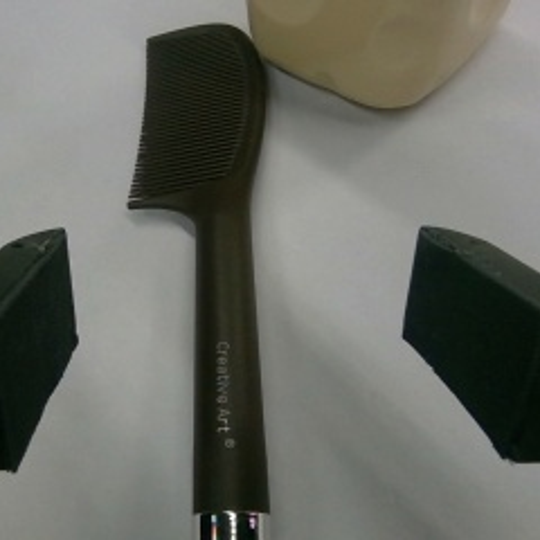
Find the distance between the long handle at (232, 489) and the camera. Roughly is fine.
4 inches, roughly.
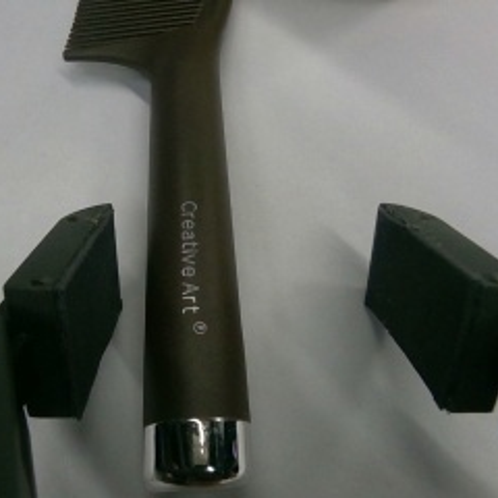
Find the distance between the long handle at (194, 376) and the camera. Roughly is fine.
3 inches, roughly.
